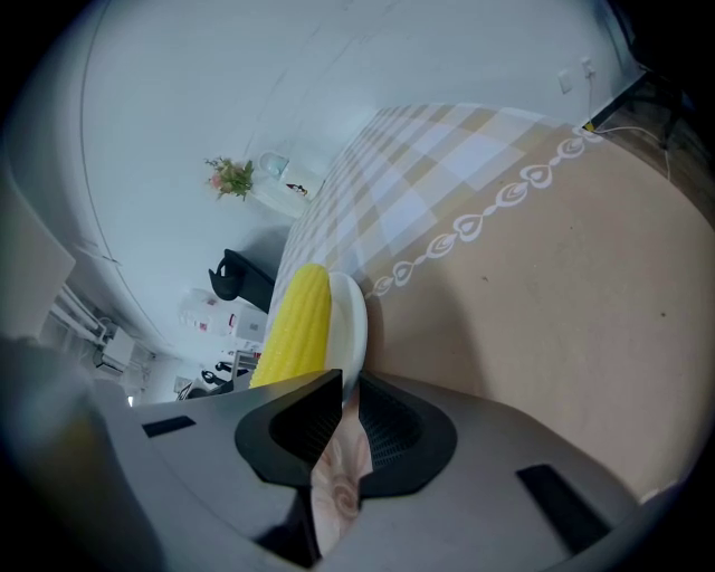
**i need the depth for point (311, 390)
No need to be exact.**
Point (311, 390) lies at roughly 7 cm from the camera.

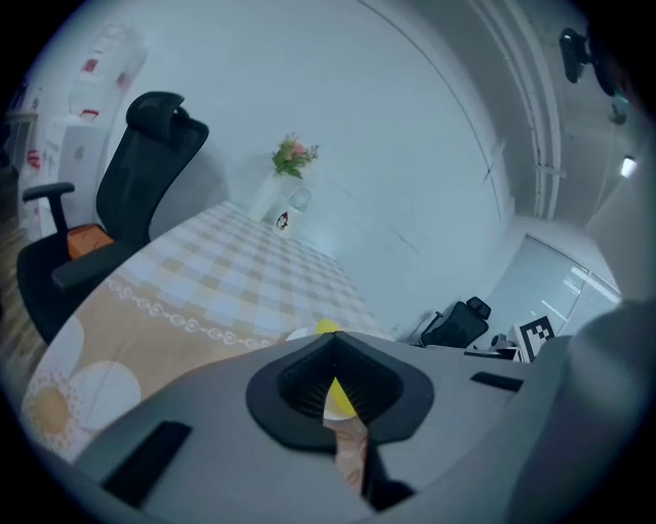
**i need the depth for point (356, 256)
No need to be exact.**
Point (356, 256) lies at roughly 92 cm from the camera.

